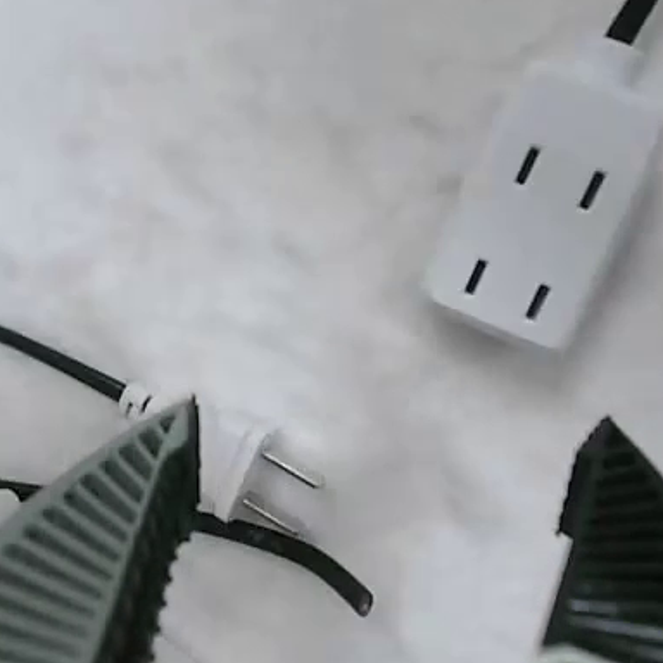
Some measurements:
Input: From the camera's viewpoint, on which side of the loose plug is the white socket block located at (548, 206) not located: left or right?
Output: Left.
Input: Between saying the loose plug is on the photo's right and saying it is on the photo's left, which is the mistake, the second or the first?
Output: The first.
Input: Cutting away the image from the bottom up, is the loose plug gone before the white socket block located at (548, 206)?
Output: Yes.
